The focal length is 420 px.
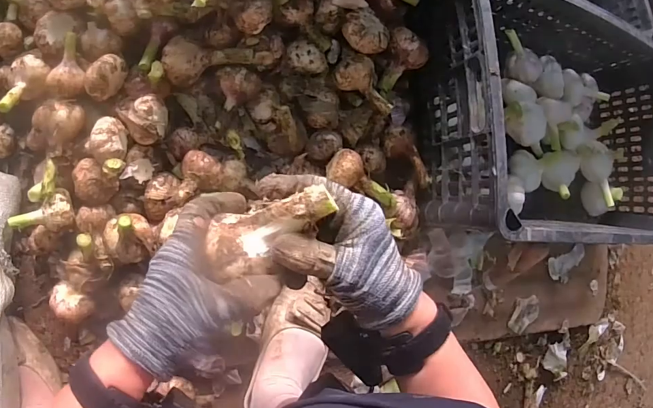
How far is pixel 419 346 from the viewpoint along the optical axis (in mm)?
295

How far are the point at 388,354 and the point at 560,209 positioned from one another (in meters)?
0.493

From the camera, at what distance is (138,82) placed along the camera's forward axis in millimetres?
424

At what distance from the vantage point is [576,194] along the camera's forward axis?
24.68 inches

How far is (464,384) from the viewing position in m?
0.295

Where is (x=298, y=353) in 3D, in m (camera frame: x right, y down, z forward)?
(-0.030, 0.174, 0.468)

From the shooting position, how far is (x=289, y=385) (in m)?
0.440

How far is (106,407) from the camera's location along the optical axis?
0.669ft

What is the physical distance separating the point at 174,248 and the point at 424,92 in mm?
412

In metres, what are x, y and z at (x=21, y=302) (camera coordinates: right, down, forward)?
(-0.394, 0.121, 0.430)

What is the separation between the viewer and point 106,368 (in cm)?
21.4

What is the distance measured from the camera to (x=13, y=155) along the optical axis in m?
0.420

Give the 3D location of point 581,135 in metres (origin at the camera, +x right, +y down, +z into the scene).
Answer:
(0.419, -0.122, 0.584)

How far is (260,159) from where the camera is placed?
20.40 inches
